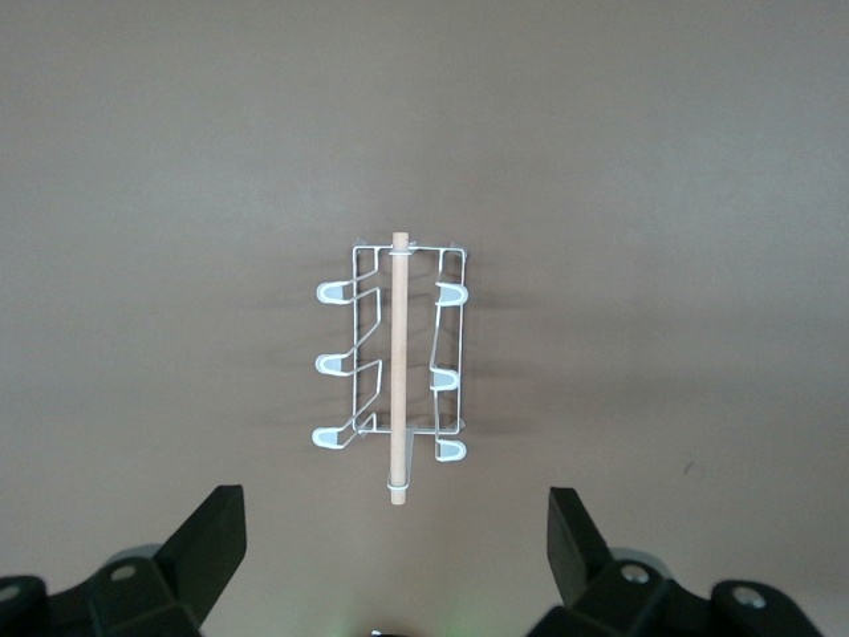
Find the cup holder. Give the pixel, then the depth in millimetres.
(397, 358), 457 mm
